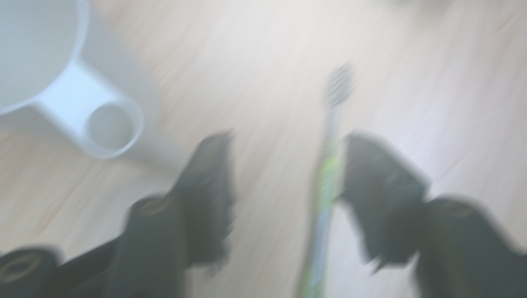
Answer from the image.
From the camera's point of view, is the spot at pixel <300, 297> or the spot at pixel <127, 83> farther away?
spot at pixel <300, 297>

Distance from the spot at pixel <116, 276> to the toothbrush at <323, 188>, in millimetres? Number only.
151

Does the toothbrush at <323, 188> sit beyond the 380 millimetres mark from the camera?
no

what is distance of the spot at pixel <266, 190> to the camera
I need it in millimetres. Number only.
199

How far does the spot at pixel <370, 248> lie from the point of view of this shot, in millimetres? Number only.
85

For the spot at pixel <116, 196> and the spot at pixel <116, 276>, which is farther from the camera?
spot at pixel <116, 196>

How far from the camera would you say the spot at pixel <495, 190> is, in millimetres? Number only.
196

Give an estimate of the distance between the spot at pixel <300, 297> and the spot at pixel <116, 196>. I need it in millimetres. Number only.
138

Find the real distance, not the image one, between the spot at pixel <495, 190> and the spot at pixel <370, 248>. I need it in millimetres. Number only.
166

